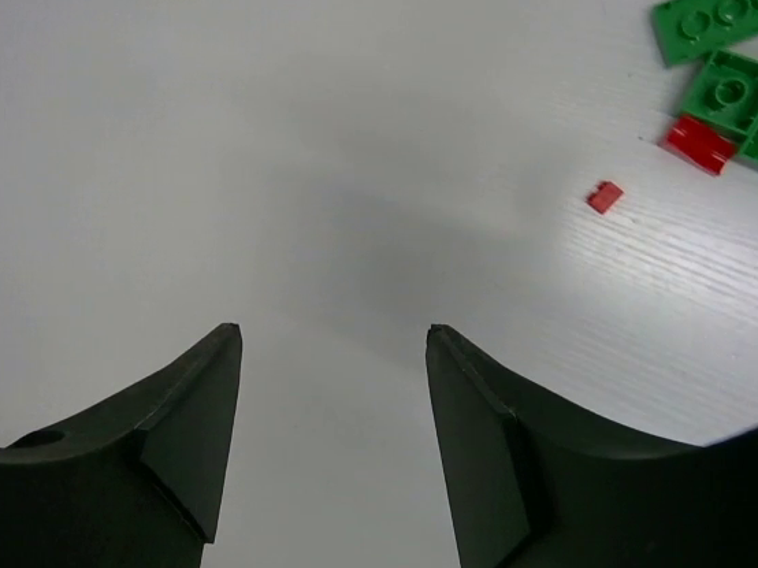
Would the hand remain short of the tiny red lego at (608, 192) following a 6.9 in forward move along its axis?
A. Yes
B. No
B.
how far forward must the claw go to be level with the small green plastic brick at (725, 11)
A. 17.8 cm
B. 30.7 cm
A.
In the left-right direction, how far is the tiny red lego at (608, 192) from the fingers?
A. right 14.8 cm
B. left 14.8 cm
A.
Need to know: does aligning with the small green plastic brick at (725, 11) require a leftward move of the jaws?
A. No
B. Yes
A.
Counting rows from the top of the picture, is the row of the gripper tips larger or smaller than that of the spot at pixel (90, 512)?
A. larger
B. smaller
B.
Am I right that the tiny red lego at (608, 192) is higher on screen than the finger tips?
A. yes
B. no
A.
